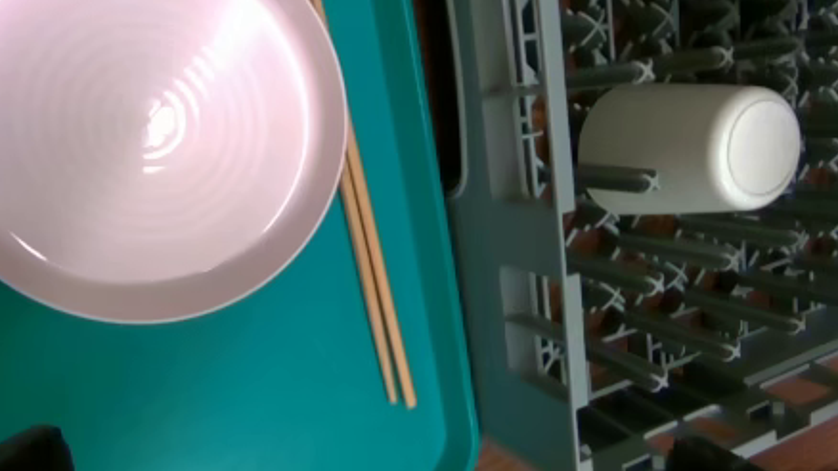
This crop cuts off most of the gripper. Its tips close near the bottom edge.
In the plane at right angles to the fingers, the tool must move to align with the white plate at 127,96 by 4.4 in left and 0.2 in up.
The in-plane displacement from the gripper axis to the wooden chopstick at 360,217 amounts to 0.2 in left and 2.6 in down.
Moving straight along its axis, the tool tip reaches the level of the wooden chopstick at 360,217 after 9.4 in.
